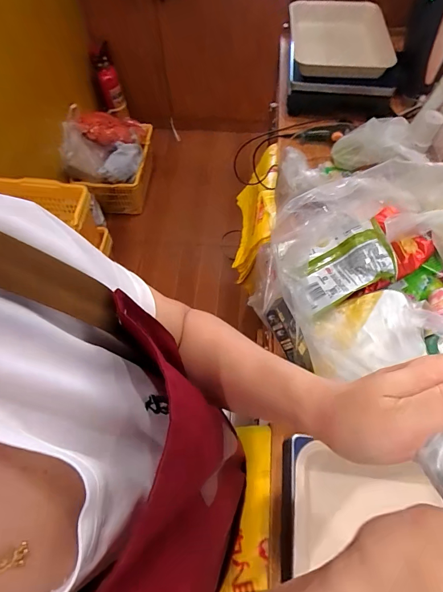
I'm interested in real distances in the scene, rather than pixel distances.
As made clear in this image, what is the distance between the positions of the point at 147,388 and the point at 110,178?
1463mm

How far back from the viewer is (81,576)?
0.166 metres

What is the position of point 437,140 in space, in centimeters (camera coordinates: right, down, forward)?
(50.9, -36.5, 82.2)

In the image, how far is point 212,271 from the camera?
1.697 metres

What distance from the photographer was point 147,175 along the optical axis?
66.84 inches

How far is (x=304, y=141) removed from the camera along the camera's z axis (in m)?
0.927

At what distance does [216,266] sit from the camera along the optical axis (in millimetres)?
1683

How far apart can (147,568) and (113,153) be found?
1582 mm

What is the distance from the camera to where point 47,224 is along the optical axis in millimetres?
211

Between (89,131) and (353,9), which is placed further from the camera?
(89,131)

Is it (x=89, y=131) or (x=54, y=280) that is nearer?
(x=54, y=280)

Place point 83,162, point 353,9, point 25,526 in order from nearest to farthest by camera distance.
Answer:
point 25,526
point 353,9
point 83,162

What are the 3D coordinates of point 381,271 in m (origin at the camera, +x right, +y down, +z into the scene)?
(0.274, -0.042, 0.598)

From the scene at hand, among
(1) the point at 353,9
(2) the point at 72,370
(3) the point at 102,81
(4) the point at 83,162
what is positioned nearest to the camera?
(2) the point at 72,370

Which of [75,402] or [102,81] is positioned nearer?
[75,402]

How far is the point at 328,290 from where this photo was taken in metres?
0.613

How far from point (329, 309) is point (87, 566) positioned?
20.97 inches

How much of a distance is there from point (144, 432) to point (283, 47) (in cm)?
133.4

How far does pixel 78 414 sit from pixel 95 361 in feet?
0.107

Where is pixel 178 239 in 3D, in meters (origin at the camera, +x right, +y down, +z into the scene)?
(-0.212, -0.279, 1.717)

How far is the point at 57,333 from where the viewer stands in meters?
0.200

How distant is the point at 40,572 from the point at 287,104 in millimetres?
1098

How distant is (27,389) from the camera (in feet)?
0.578
